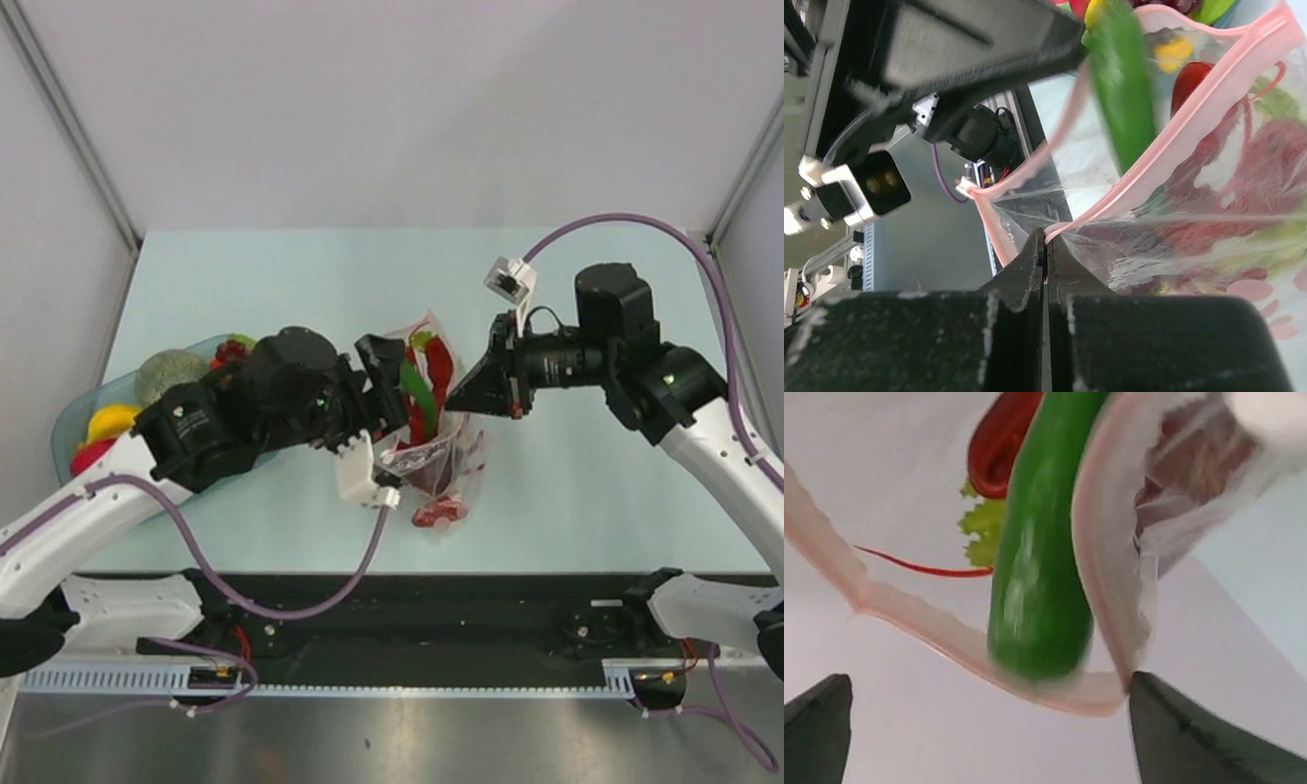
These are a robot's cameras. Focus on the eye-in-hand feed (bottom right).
Distance from camera: which is greater, the point at <928, 742> or the point at <813, 740>?
[a] the point at <928, 742>
[b] the point at <813, 740>
a
the point at <992, 759> further than 2000 millimetres from cam
[a] Yes
[b] No
b
Nearer to camera: the point at <1223, 650>, or the point at <1271, 532>?
[a] the point at <1271, 532>
[b] the point at <1223, 650>
a
I want to know how far the point at <1164, 755> is from the camera.
[a] 121 millimetres
[b] 172 millimetres
[c] 245 millimetres
a
distance camera the point at <875, 706>
[a] 655 millimetres
[b] 1125 millimetres
a
